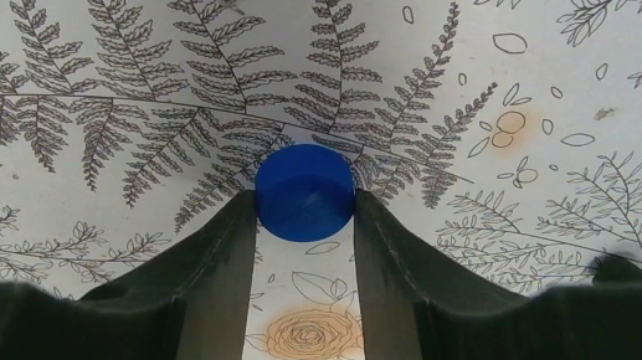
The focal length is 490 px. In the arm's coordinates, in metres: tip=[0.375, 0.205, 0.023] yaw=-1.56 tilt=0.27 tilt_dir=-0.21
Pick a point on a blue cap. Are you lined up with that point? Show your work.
Blue cap: pixel (304, 189)
Where the gripper would land: (305, 201)
Error right in the picture ≈ 0.000 m
Error up in the picture ≈ 0.009 m
Picture right, in the arm's axes = (cos(yaw), sin(yaw)) = (cos(-1.56), sin(-1.56)) = (0.011, -1.000)
Picture up, in the arm's axes = (-sin(yaw), cos(yaw)) = (1.000, 0.011)
Move = error right × picture right + error up × picture up = 0.000 × (0.011, -1.000) + 0.009 × (1.000, 0.011) = (0.009, 0.000) m
Target = tip + move = (0.375, 0.205) + (0.009, 0.000) = (0.384, 0.205) m
Distance to move = √(0.009² + 0.000²) = 0.009 m
Lined up (within 0.02 m)? 0.009 < 0.02, so yes
